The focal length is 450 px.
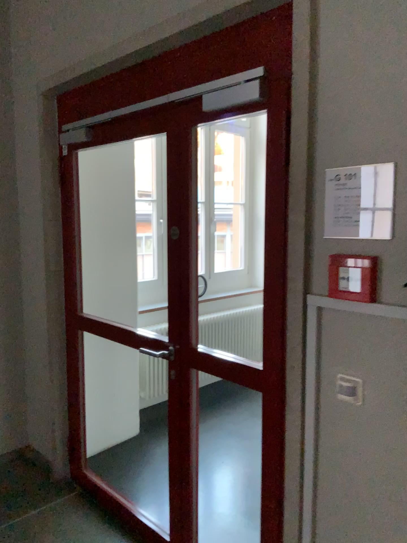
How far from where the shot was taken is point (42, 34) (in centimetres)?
269

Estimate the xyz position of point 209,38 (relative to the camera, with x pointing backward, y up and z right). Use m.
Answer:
(-1.78, 0.90, 0.03)

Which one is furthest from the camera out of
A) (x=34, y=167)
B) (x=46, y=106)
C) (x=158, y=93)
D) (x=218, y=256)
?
(x=218, y=256)

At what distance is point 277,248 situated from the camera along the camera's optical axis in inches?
63.7

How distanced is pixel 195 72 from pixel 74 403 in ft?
6.68

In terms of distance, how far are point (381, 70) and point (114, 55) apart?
4.37 ft

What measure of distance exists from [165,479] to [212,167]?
10.0ft

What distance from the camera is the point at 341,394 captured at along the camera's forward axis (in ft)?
4.65

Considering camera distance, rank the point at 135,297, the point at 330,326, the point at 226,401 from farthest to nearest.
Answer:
the point at 226,401, the point at 135,297, the point at 330,326

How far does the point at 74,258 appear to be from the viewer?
107 inches

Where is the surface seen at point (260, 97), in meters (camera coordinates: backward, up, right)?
(-1.59, 0.60, 0.21)

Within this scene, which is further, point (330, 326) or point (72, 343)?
point (72, 343)

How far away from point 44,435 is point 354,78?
2.91 meters

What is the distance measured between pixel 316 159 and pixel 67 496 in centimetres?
247

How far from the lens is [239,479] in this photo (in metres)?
2.86

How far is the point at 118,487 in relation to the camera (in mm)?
2771

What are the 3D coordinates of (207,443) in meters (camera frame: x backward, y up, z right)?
(-3.28, -1.30, 0.04)

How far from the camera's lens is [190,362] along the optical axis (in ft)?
6.41

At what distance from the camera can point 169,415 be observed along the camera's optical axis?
2.11 m

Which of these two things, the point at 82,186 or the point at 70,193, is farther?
the point at 82,186

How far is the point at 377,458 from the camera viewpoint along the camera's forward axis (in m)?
1.35

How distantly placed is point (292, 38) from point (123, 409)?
2.79 metres
